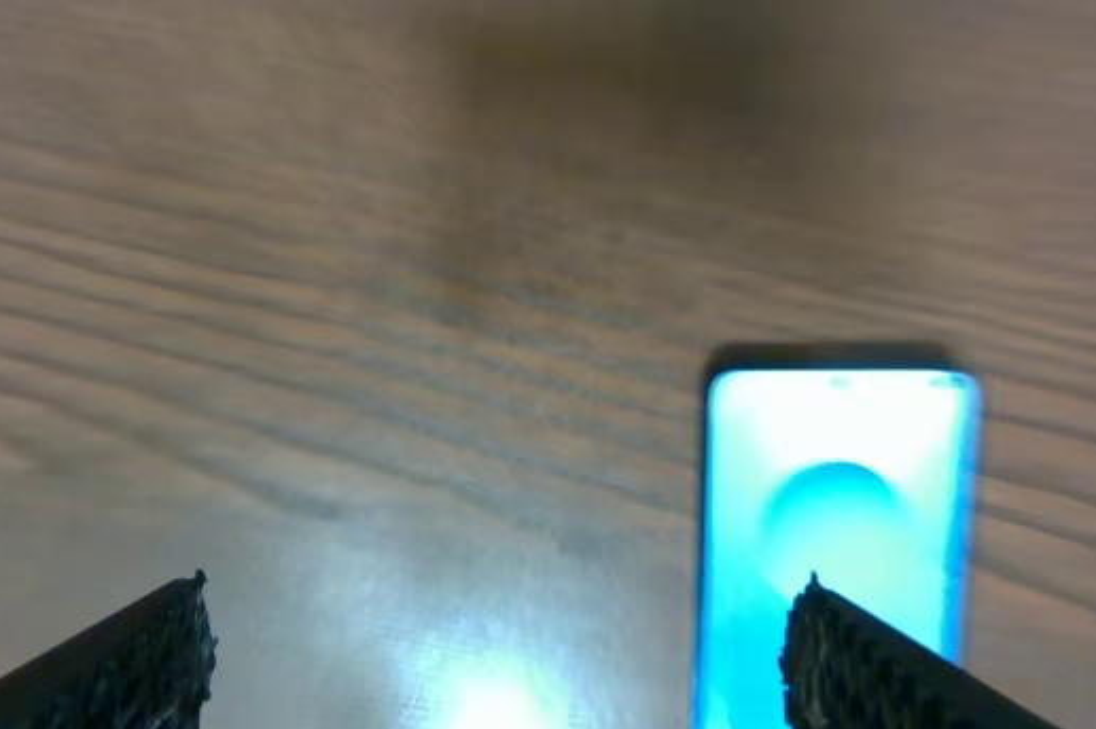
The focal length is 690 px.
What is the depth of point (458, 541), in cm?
20.8
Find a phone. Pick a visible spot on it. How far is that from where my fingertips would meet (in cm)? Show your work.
Where the fingertips would meet: at (499, 626), depth ≈ 9.5 cm
Phone: at (842, 422), depth ≈ 19.4 cm
Forward = object depth − fingertip depth = 19.4 − 9.5 = 9.9 cm
Right of the fingertips ≈ 9.6 cm
Down from the fingertips ≈ -2.2 cm
Distance = √(forward² + right² + down²) = √(9.9² + 9.6² + (-2.2)²) = 14.0 cm
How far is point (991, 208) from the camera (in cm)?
19.5
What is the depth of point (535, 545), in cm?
20.8
